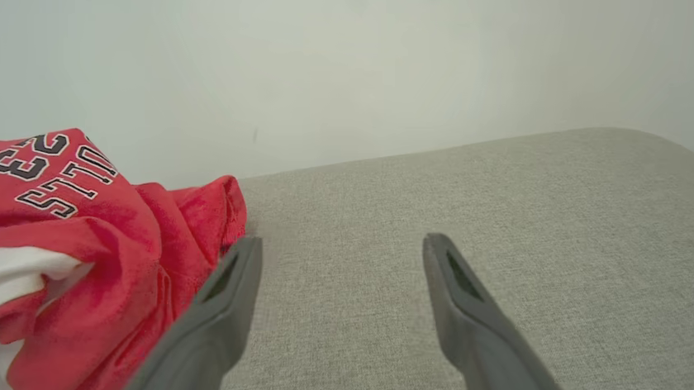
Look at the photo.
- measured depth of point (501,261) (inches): 10.1
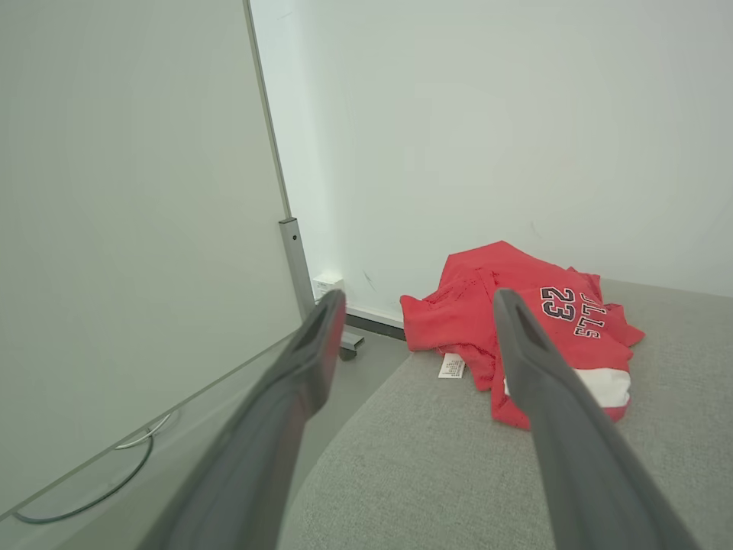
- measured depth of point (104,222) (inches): 26.7
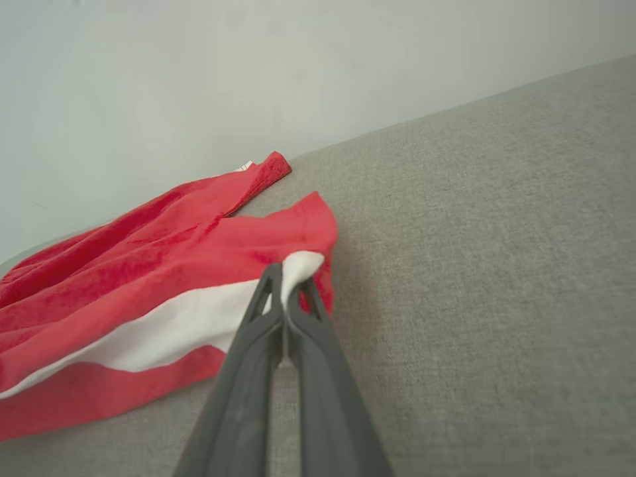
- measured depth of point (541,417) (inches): 4.2
